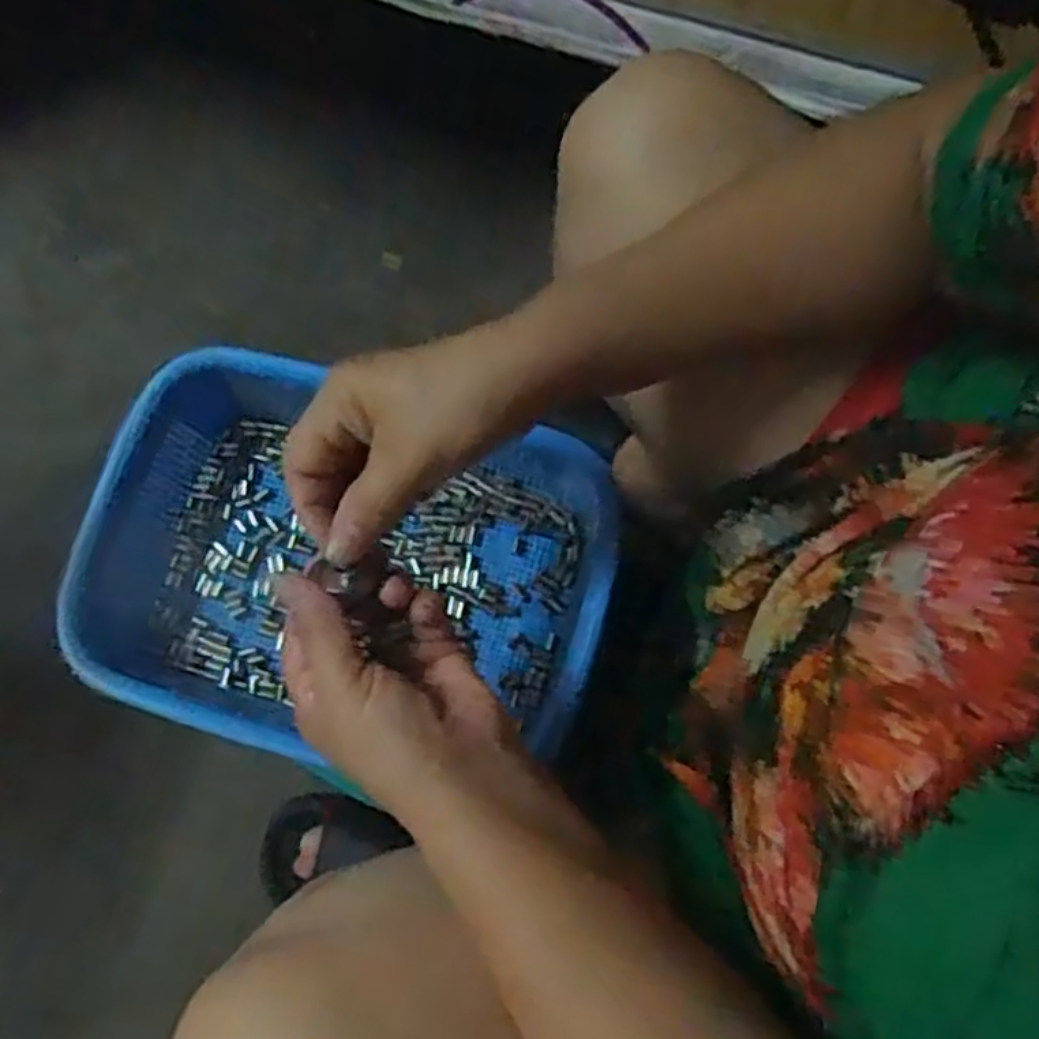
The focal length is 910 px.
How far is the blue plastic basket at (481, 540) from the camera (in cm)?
53.9
